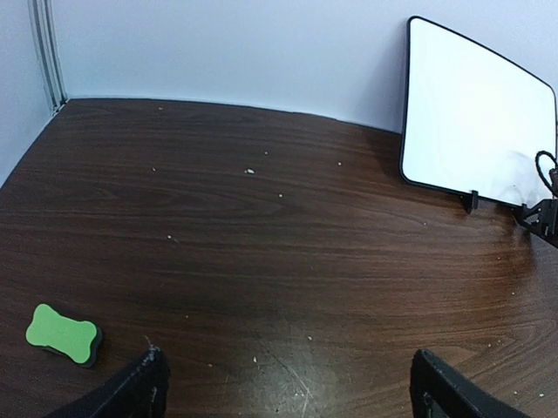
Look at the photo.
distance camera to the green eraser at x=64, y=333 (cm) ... 19
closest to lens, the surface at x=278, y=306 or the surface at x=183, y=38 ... surface at x=278, y=306
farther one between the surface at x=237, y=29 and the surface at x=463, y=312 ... surface at x=237, y=29
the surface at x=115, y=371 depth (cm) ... 20
